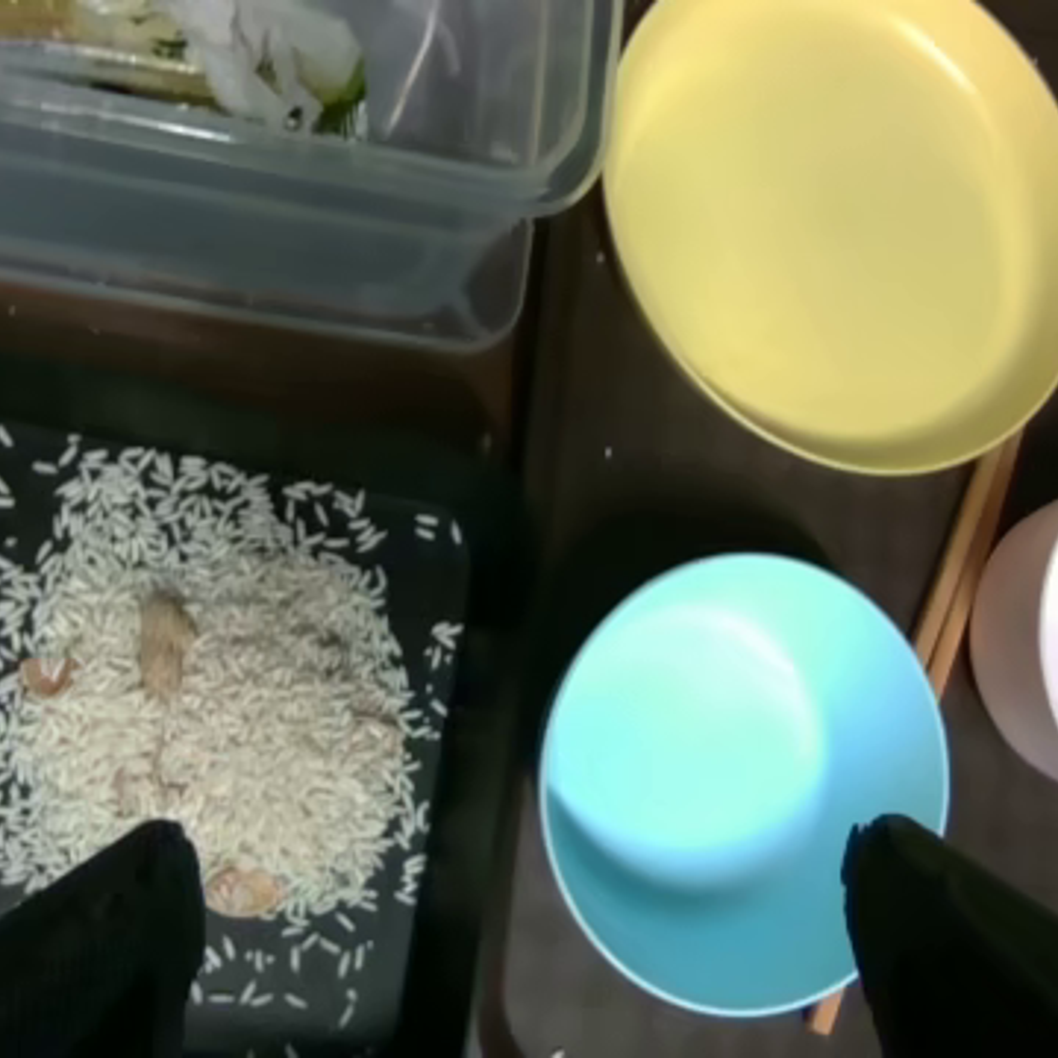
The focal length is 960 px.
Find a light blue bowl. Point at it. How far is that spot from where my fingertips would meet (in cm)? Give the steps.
Where the fingertips would meet: pixel (508, 869), depth ≈ 9.5 cm
Light blue bowl: pixel (742, 736), depth ≈ 29.5 cm
Ahead = object depth - fingertip depth = 29.5 - 9.5 = 20.0 cm
Right of the fingertips ≈ 7.0 cm
Down from the fingertips ≈ 3.0 cm
Distance = √(ahead² + right² + down²) = √(20.0² + 7.0² + 3.0²) = 21.4 cm
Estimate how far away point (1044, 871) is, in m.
0.326
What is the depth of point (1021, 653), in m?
0.291
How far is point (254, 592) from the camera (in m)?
0.266
